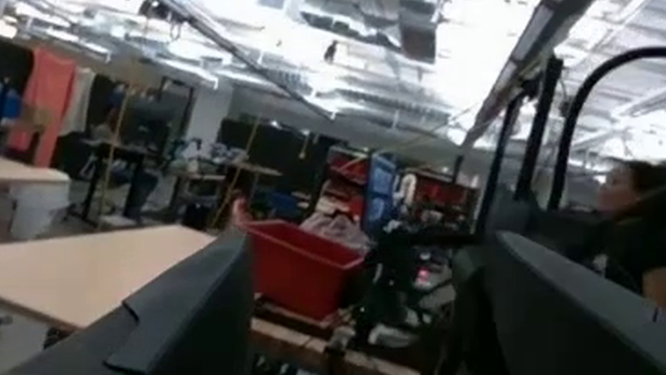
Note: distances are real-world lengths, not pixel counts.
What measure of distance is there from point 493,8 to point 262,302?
3700 millimetres

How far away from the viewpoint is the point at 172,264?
236.1cm

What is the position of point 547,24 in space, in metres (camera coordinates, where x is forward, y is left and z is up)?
(3.054, -1.119, 0.849)

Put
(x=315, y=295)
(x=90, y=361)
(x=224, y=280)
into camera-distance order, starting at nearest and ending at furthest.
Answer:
1. (x=90, y=361)
2. (x=224, y=280)
3. (x=315, y=295)

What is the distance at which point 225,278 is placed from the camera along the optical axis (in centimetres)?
8.3

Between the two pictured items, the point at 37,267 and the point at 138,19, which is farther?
the point at 138,19

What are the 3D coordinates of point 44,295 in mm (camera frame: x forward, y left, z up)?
(1596, 778, -291)

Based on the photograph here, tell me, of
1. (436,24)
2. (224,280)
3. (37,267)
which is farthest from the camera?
(436,24)

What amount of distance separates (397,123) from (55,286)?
14.652 feet

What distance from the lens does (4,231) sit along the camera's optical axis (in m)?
3.968

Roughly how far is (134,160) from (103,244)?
3.267 meters

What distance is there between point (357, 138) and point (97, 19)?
9.124 ft

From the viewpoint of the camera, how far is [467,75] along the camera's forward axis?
18.476 feet

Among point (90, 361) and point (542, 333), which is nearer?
point (90, 361)

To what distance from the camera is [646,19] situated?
454.5 centimetres

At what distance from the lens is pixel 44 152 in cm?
500.5

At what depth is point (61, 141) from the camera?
511.7cm

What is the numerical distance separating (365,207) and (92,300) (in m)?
1.914

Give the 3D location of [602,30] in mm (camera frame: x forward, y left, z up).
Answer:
(4700, -2162, 1262)

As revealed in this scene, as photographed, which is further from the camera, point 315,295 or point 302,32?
point 302,32

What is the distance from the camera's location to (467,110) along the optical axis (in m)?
5.687

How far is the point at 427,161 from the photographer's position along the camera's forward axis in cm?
574.2

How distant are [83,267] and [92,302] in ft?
1.115
